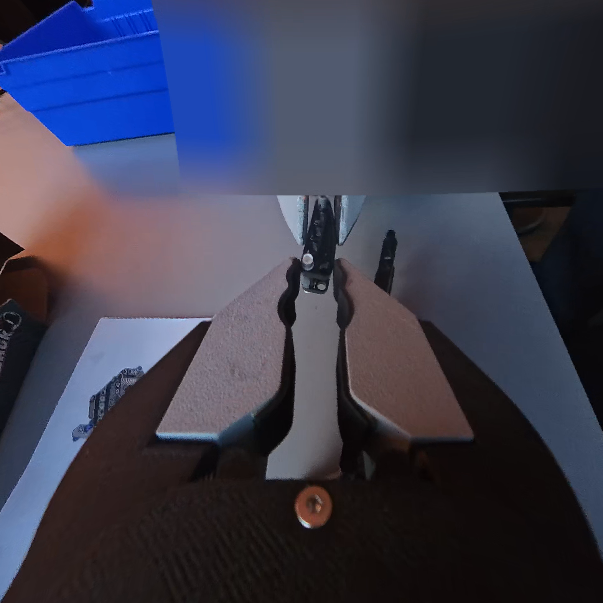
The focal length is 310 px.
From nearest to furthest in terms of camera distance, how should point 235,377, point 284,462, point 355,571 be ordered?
point 355,571 < point 235,377 < point 284,462

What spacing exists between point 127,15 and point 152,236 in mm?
391

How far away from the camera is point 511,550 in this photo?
0.147ft

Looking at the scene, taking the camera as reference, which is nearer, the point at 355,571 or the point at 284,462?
the point at 355,571

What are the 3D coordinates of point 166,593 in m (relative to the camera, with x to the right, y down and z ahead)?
(-0.018, 0.039, 0.044)

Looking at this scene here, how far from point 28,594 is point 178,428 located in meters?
0.028

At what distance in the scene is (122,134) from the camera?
0.404 metres

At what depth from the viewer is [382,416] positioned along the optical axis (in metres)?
0.067

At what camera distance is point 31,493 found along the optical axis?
20.6 cm

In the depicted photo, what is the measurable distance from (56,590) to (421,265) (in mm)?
230

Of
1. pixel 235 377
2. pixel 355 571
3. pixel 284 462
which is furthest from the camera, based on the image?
pixel 284 462

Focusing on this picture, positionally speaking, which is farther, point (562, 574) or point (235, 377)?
point (235, 377)

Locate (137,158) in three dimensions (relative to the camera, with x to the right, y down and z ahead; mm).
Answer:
(-200, -176, 386)

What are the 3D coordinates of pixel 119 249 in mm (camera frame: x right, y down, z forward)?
(-174, -51, 308)

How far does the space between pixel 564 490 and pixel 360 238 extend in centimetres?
21.7

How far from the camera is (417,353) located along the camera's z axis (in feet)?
0.271

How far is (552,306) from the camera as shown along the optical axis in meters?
0.239

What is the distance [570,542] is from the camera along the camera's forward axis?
0.048m

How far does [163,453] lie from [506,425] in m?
0.071

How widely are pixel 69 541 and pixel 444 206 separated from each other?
278mm

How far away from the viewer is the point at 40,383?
250 millimetres

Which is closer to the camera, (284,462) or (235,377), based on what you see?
(235,377)

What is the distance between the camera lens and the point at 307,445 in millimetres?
186
